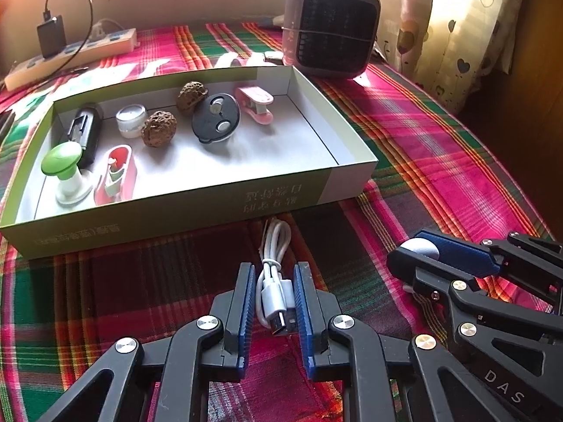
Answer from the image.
Prompt: would the pink clip at (253,99) be more than 5 centimetres across
Response: No

